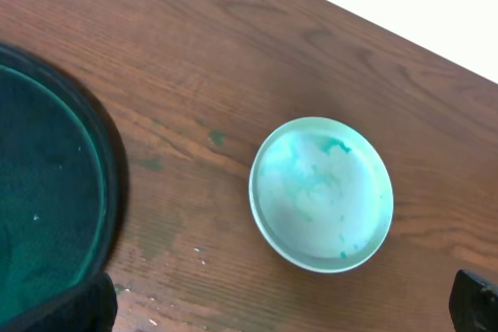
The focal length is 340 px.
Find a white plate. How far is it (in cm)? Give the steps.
Position in the image: (322, 194)
Opposite edges: (321, 117), (321, 272)
Size in the image = 272 − 117 = 155 px
Physical size ≈ 18.9 cm
Depth = focal length × physical size ÷ size in the image = 340 × 18.9 ÷ 155 = 41.5 cm
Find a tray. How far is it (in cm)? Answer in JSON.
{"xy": [7, 189], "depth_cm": 32.7}
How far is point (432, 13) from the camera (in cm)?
52.6
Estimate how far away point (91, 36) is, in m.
0.413
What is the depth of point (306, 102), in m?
0.475
